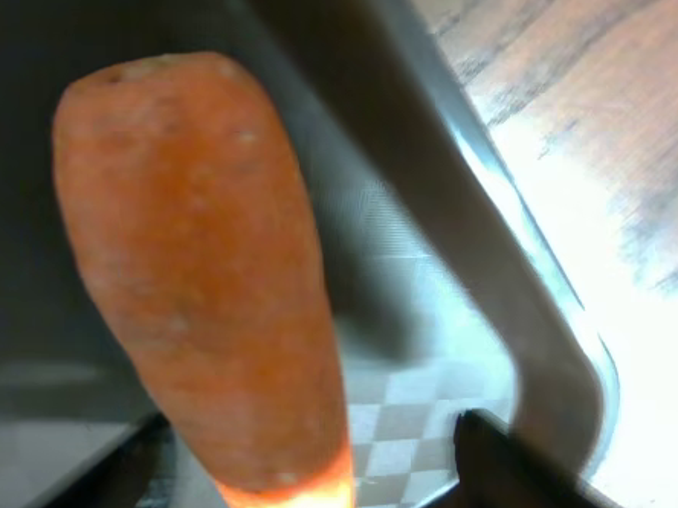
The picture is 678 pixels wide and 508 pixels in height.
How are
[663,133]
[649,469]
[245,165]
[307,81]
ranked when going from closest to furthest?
1. [245,165]
2. [307,81]
3. [663,133]
4. [649,469]

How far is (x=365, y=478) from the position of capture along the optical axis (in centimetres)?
12.3

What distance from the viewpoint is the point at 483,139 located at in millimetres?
85

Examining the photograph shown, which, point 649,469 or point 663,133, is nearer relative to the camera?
point 663,133

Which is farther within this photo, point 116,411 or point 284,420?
point 116,411

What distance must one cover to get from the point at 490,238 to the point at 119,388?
0.075 meters

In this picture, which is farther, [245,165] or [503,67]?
[503,67]

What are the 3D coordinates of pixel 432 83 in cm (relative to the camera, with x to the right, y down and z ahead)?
(1.5, -2.7, 8.0)

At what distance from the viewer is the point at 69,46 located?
0.065m

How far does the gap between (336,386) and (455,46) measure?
2.22 inches

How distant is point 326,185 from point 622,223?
6.5cm

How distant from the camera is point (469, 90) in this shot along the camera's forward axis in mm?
83

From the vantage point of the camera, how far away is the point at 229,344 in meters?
0.059

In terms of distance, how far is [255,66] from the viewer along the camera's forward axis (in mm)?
71

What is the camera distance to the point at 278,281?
58 millimetres

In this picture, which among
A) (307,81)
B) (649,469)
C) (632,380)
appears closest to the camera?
(307,81)

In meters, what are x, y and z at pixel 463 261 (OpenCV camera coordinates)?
(0.023, 0.001, 0.094)

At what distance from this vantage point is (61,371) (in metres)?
0.090

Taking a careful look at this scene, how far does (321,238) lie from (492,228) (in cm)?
2.9

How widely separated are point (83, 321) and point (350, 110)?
0.059 metres

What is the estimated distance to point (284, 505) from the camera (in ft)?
0.257

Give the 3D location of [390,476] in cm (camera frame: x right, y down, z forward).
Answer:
(1.3, 5.6, 12.4)

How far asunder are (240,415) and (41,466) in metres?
0.064
